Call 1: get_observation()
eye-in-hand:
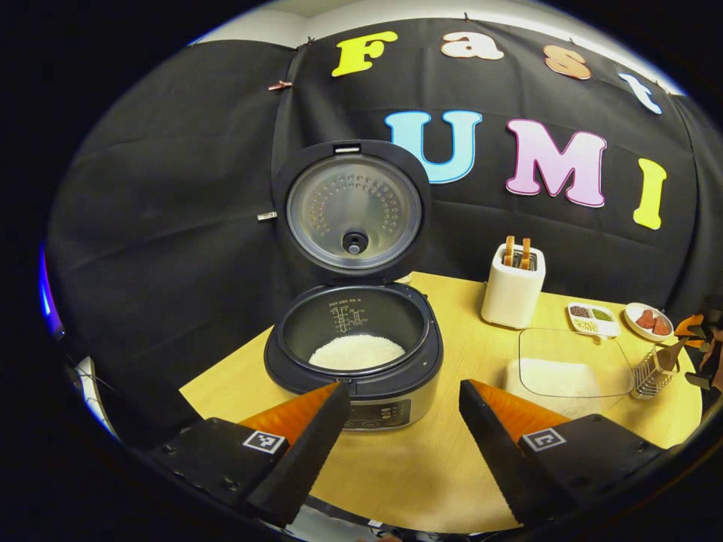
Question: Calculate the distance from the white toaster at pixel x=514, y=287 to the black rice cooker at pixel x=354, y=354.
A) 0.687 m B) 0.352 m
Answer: B)

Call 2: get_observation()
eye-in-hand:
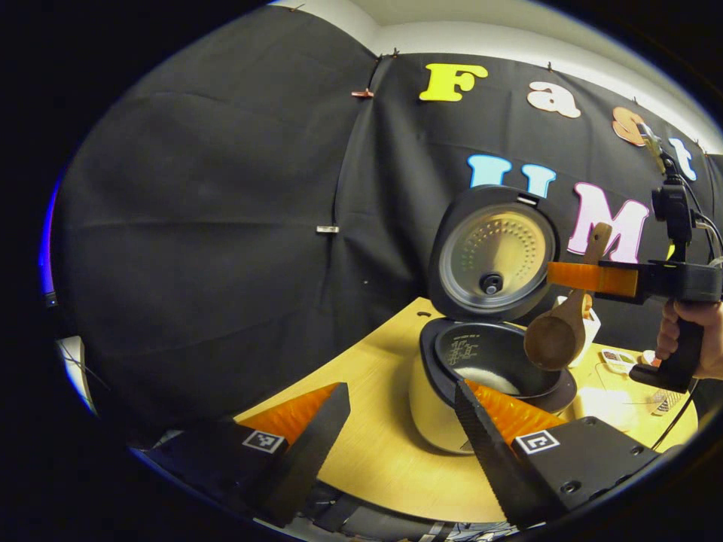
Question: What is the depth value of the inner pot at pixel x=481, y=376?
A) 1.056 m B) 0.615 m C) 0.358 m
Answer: C)

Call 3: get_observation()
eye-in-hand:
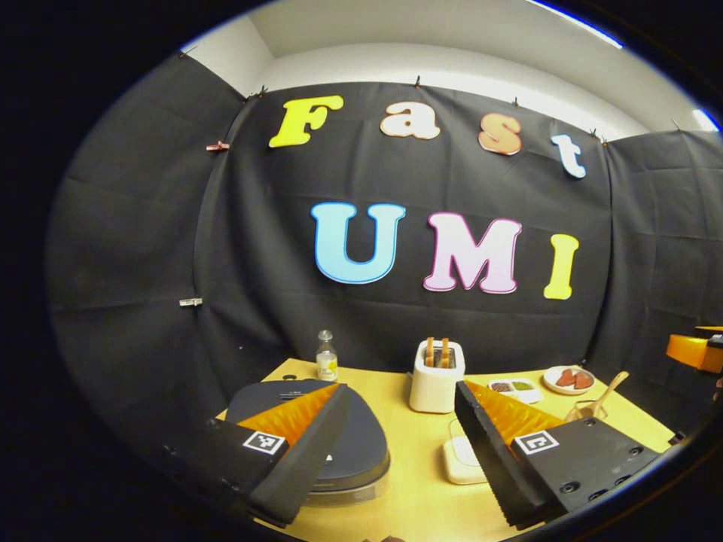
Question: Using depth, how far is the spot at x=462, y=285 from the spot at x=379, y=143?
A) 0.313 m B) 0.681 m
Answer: B)

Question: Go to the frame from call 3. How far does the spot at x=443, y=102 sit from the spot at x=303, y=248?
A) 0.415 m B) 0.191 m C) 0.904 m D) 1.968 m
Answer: C)

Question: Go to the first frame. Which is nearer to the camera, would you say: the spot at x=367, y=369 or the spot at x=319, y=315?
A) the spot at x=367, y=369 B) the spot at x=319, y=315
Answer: A)

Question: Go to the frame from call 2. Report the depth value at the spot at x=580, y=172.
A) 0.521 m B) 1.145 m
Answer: A)

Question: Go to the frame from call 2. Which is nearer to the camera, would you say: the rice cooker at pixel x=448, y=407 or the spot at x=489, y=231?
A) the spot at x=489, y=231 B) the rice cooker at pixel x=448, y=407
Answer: B)

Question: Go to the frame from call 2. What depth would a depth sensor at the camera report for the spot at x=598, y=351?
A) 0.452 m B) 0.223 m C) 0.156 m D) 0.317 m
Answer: A)

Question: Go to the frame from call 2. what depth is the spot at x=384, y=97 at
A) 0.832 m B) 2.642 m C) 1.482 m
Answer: A)

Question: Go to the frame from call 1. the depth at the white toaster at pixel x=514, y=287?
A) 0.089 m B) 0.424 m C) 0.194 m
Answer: B)

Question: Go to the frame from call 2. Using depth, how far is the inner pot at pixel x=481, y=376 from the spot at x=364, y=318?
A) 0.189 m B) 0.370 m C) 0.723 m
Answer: C)

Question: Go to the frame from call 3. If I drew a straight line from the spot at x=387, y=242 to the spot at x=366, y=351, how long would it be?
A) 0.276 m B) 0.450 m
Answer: B)

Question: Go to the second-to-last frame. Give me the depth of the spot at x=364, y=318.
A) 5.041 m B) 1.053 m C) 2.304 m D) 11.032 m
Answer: B)

